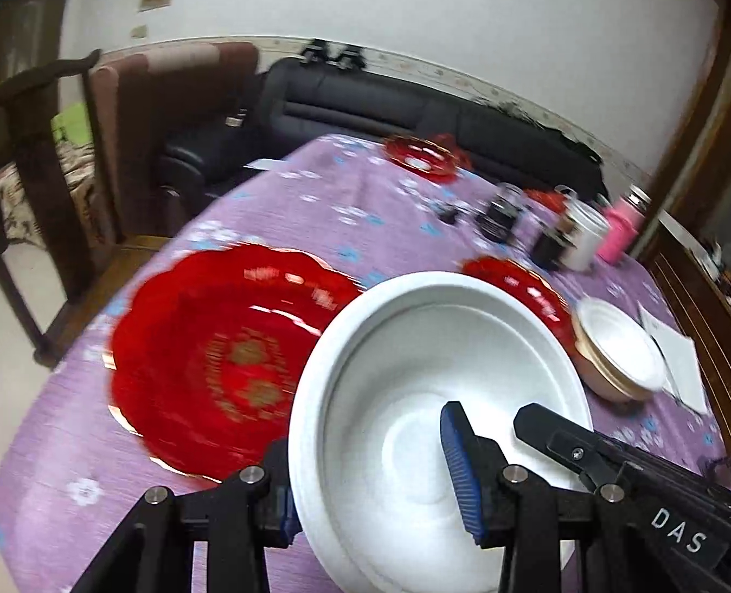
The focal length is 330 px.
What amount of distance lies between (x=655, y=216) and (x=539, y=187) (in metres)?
0.708

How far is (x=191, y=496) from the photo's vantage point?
7.2cm

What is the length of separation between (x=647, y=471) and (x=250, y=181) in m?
0.529

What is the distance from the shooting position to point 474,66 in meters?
1.343

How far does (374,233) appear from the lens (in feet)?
1.423

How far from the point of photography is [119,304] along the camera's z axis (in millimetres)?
253

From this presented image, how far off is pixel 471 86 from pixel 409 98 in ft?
1.270

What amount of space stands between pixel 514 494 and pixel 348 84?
1643 mm

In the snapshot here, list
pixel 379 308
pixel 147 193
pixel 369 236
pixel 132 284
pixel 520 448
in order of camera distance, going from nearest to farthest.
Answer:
pixel 379 308, pixel 520 448, pixel 132 284, pixel 369 236, pixel 147 193

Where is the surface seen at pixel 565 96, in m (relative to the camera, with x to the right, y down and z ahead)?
(1.034, -1.101, 1.302)

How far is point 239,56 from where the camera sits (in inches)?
49.96

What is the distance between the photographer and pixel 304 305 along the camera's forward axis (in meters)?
0.289

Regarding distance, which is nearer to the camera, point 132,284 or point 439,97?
point 132,284

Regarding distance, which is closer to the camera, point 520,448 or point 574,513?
point 574,513

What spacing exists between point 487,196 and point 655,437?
52.4cm

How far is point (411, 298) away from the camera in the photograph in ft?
0.404

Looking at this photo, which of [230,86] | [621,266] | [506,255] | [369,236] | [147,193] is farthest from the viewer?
[230,86]

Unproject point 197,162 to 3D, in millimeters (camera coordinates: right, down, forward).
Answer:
(-640, -519, 1081)

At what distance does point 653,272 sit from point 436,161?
1.257 metres

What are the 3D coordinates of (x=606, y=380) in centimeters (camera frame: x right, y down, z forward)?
(25.5, 8.5, 27.9)

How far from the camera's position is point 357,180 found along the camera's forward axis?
54.6cm

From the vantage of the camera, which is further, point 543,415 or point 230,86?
point 230,86

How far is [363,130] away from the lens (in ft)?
4.602
